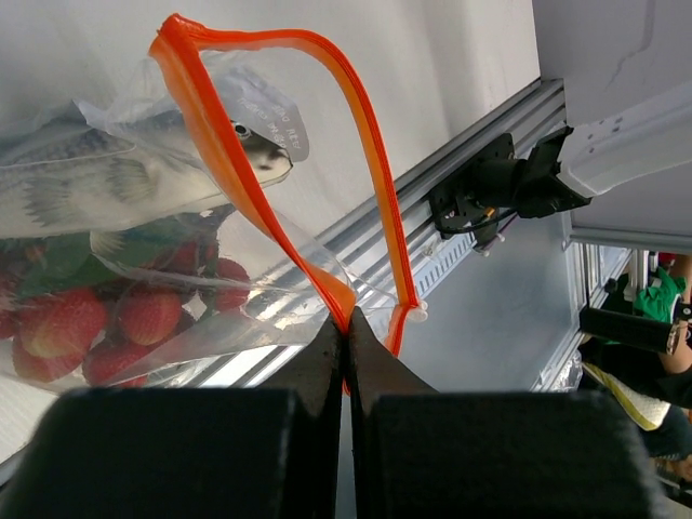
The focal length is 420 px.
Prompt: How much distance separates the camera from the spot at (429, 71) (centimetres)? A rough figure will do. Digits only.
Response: 49

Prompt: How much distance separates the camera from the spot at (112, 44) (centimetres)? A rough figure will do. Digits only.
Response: 27

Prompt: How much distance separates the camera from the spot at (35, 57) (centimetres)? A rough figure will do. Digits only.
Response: 25

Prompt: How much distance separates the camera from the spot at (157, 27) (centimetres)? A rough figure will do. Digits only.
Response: 29

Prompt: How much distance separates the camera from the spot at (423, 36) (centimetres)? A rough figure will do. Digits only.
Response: 47

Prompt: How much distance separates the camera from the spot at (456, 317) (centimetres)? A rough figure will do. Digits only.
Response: 60

